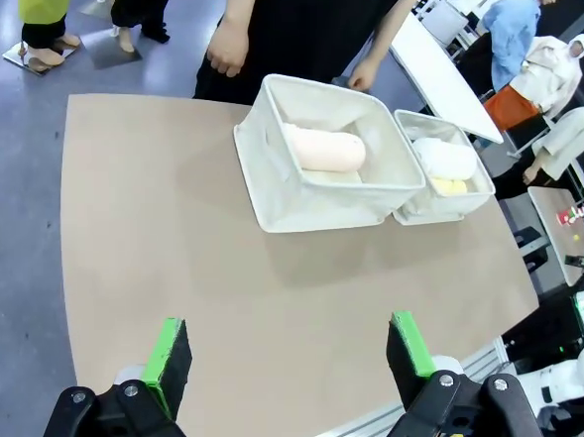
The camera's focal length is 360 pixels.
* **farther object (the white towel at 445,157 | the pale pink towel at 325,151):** white towel
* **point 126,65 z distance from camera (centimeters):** 147.8
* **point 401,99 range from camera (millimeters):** 2610
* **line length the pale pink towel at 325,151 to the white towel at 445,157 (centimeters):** 30.2
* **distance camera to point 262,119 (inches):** 21.9
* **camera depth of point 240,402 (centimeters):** 41.0
